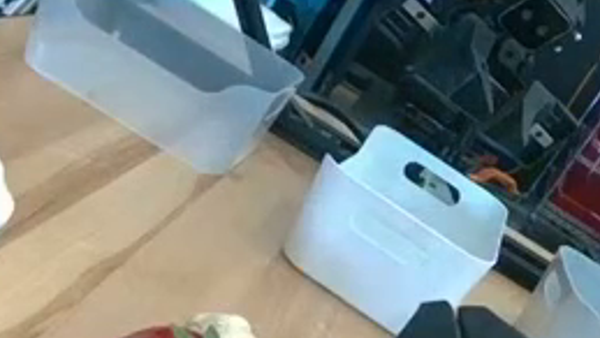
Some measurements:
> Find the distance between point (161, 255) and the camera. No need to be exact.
46 cm or so.
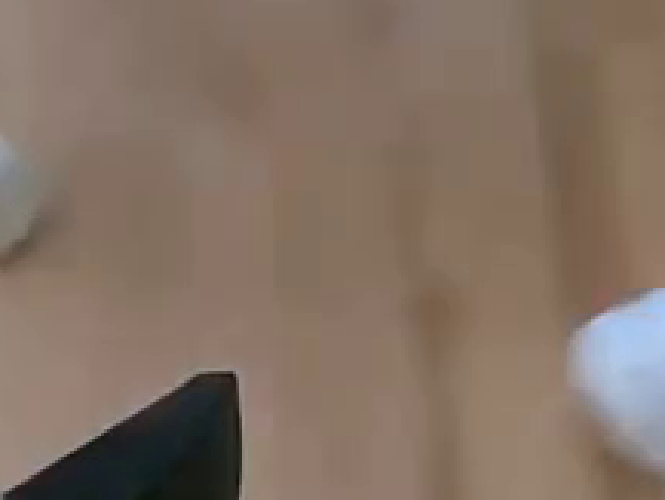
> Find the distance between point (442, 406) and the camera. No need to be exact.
29 cm or so.
